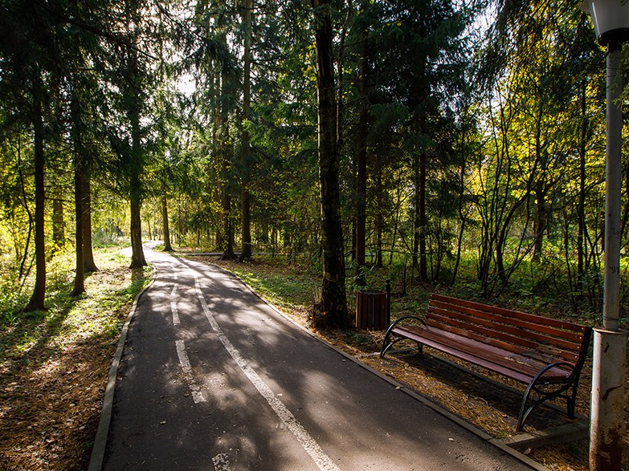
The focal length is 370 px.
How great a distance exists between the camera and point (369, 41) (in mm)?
11479

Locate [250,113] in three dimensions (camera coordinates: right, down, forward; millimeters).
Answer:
(-3356, -6320, 19249)

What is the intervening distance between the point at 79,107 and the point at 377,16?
28.8ft

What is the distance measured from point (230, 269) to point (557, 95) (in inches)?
626

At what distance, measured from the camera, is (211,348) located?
6.73m

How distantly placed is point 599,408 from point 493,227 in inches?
416

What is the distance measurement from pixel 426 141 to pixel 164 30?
7180 mm

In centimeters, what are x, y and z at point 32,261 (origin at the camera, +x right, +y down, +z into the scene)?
(-1117, 104, 1435)

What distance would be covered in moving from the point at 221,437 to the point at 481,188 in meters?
11.1

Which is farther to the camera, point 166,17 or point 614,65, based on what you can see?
point 166,17

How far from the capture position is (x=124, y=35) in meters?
5.71

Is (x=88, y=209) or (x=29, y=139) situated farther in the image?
(x=88, y=209)

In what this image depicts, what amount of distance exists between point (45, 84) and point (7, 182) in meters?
8.12

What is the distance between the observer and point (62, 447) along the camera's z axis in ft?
12.5

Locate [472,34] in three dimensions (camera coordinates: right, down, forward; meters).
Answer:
(4.27, -5.44, 10.15)

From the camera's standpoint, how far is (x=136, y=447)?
3.66 m

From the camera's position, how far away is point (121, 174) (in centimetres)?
1052

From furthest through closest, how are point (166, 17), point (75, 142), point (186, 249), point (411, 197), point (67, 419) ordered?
point (186, 249), point (411, 197), point (75, 142), point (166, 17), point (67, 419)

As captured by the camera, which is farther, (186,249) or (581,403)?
(186,249)

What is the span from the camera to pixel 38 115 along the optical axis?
5.66 m

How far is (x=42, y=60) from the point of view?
4935mm

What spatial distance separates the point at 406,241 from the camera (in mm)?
12800

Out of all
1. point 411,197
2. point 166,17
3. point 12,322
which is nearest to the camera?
point 166,17
